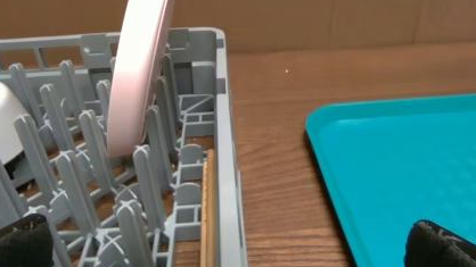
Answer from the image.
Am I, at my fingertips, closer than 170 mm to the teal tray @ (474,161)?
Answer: No
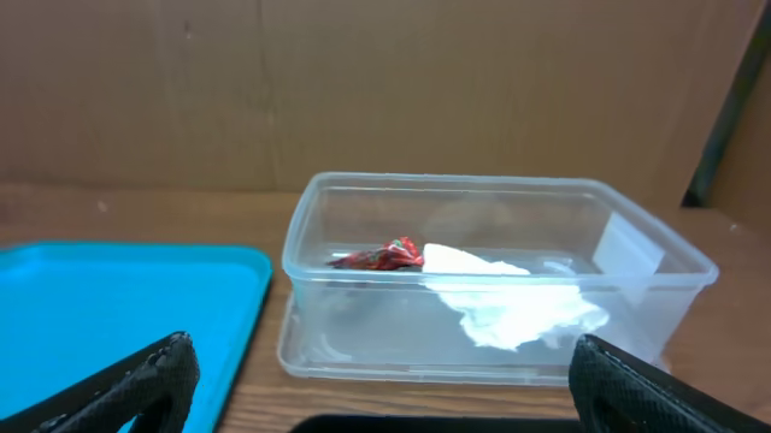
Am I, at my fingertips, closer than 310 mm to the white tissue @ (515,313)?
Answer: Yes
